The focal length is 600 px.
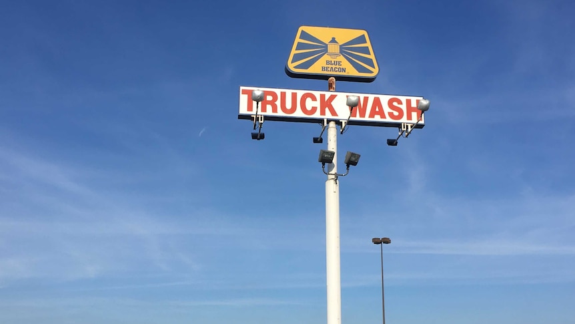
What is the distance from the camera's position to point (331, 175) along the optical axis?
19031 millimetres

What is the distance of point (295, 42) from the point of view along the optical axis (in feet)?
71.4

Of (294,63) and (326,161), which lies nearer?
(326,161)

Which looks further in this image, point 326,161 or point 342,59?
point 342,59

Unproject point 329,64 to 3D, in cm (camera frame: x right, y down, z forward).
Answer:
(150, -346, 2141)

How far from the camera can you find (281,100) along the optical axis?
65.9 feet

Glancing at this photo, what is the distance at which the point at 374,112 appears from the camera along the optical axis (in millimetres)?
20375

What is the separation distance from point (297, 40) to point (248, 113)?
12.4 feet

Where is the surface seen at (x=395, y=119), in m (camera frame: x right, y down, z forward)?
(3.66, -1.44, 20.39)

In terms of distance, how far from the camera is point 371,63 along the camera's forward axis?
2180 centimetres

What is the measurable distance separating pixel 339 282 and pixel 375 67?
8.07 metres

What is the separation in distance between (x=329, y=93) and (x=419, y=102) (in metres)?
3.19

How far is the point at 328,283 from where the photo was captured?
18.2 metres

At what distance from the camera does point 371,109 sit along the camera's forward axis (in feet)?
66.8

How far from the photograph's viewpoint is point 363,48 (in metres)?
22.0

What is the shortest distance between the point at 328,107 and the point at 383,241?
27.7 meters

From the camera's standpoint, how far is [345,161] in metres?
18.3

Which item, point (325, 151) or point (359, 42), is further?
point (359, 42)

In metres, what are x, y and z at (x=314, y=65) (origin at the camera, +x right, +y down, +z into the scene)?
(0.96, -3.40, 21.36)

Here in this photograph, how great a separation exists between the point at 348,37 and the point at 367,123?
11.9ft

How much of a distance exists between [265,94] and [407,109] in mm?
4885
